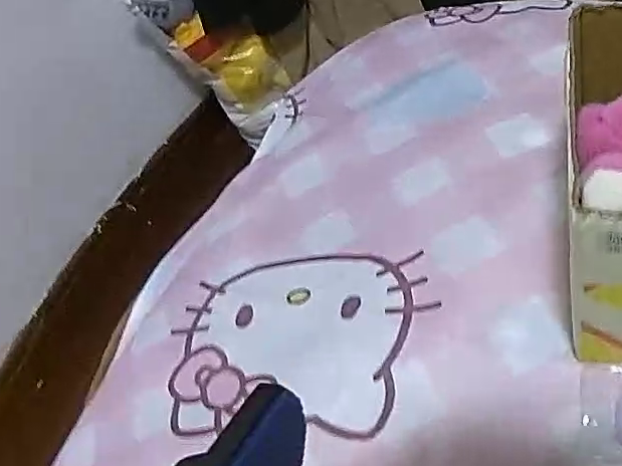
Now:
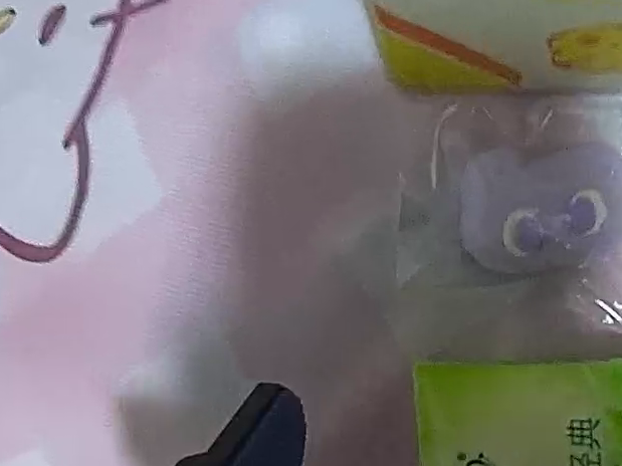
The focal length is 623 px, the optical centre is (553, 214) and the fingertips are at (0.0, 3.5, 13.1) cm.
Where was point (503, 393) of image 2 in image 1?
out of view
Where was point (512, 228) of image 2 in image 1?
out of view
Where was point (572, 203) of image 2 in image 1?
out of view
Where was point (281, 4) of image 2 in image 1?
[511, 315]
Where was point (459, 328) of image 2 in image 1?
out of view
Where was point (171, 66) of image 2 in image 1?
[448, 344]
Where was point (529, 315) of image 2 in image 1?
out of view
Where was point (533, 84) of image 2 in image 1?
out of view
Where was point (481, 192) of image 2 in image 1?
out of view
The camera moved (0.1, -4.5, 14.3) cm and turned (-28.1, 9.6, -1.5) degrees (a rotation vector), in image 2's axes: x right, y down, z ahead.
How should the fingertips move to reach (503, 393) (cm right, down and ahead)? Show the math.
In image 1: out of view, so can't triangulate
Depth by eye ≈ 11.5 cm
Right of the camera = (x - centre x) * depth / focal length = (503 - 553) * 11.5 / 623 = -0.9 cm
Down from the camera = (y - centre y) * depth / focal length = (393 - 214) * 11.5 / 623 = 3.3 cm
Offset = (right, down, depth) - fingertips = (-0.9, 3.3, 11.5) - (0.0, 3.5, 13.1) = (-0.9, -0.2, -1.6) cm
Would the fingertips close on that exact spot? yes
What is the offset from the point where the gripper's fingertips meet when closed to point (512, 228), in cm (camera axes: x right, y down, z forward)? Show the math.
In image 1: out of view, so can't triangulate
Depth by eye ≈ 13.9 cm
Right of the camera = (x - centre x) * depth / focal length = (512 - 553) * 13.9 / 623 = -0.9 cm
Down from the camera = (y - centre y) * depth / focal length = (228 - 214) * 13.9 / 623 = 0.3 cm
Offset = (right, down, depth) - fingertips = (-0.9, 0.3, 13.9) - (0.0, 3.5, 13.1) = (-0.9, -3.2, 0.8) cm
Would the fingertips close on that exact spot? no
